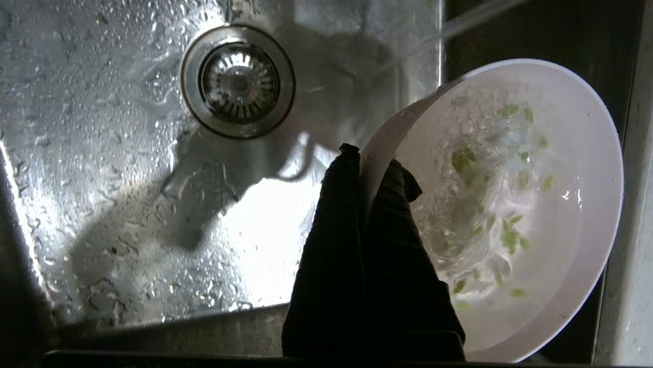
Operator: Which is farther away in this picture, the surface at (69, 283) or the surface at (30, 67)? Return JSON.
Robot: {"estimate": "surface at (69, 283)"}
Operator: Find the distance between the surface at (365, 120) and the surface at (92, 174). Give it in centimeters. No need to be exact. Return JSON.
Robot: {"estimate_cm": 29}
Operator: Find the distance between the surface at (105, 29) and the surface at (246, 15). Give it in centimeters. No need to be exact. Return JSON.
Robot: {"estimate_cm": 13}
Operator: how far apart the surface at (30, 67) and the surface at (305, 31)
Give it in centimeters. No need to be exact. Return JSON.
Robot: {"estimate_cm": 26}
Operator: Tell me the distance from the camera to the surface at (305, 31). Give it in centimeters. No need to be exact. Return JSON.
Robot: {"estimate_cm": 35}
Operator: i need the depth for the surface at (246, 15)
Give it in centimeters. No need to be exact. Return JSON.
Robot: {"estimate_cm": 33}
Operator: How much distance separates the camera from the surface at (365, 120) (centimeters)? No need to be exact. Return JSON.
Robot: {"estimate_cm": 39}
